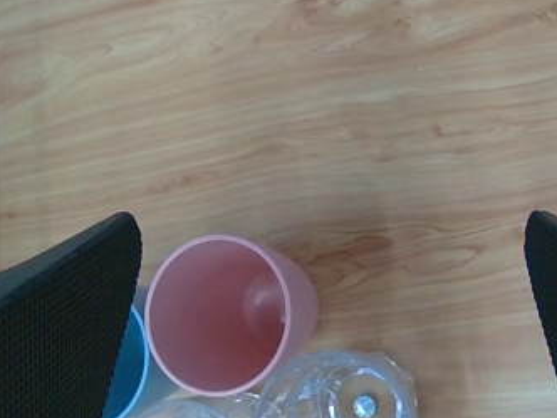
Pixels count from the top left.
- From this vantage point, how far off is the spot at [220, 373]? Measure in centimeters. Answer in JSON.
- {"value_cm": 35.6}
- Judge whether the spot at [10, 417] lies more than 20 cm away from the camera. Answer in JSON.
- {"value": false}
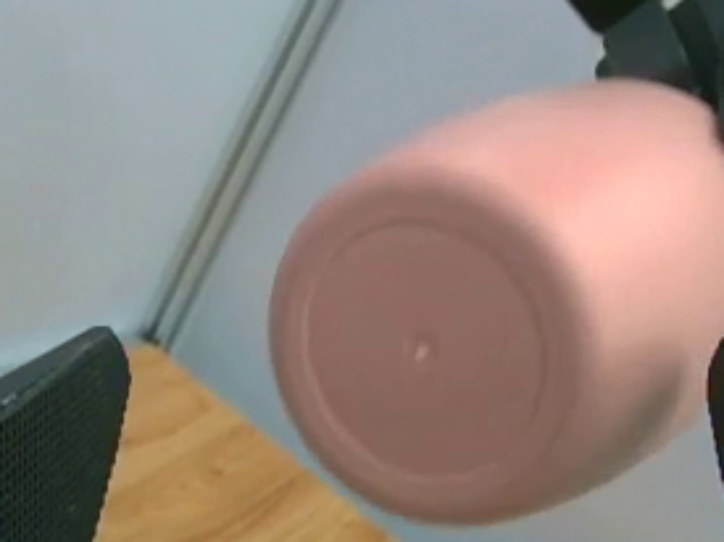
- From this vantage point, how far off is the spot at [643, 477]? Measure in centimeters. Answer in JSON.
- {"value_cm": 84.0}
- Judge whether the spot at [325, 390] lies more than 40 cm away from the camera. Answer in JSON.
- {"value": false}
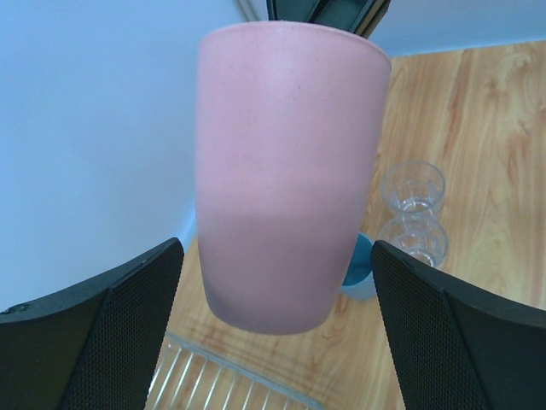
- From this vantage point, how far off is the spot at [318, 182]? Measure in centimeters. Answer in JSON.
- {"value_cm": 11.3}
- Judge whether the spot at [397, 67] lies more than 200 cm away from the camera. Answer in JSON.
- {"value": false}
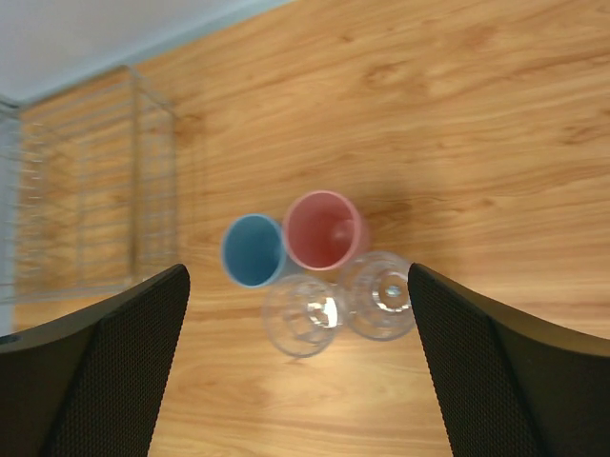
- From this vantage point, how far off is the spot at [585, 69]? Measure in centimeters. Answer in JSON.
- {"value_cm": 37.3}
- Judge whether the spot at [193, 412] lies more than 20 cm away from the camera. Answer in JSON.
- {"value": true}
